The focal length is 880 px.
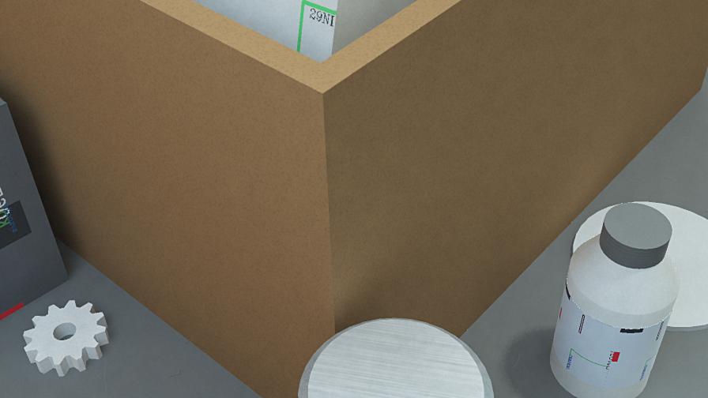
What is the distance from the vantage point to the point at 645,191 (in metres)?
0.569

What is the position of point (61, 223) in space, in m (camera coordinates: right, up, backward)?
(-0.175, -0.015, -0.527)

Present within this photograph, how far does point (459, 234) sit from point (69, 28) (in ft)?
0.654

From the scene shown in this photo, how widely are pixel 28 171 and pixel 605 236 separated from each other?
0.294 metres

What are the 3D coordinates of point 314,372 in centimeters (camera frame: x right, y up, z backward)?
(-1.5, -6.6, -33.6)

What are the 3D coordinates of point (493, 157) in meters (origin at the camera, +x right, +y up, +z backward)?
(0.065, 0.019, -0.410)

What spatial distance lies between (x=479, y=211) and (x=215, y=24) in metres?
0.171

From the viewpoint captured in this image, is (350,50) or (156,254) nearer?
(350,50)

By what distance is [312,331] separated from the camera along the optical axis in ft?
1.239

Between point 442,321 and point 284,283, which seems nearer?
point 284,283

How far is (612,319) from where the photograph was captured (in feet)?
1.334

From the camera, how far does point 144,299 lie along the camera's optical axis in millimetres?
500

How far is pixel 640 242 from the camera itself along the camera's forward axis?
1.282ft

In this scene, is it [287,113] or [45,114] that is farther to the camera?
[45,114]

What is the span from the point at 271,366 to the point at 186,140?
0.418ft

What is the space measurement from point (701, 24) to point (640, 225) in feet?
0.782

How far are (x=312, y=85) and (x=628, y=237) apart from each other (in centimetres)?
18.2

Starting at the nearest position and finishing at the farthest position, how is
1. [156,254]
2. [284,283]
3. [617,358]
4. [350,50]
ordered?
[350,50]
[284,283]
[617,358]
[156,254]

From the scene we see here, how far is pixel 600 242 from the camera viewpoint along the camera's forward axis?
1.331 feet

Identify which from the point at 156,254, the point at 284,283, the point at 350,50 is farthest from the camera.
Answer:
the point at 156,254

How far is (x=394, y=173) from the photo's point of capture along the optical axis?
34.3 cm

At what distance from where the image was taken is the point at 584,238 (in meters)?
0.533

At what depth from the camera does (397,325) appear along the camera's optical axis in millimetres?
351
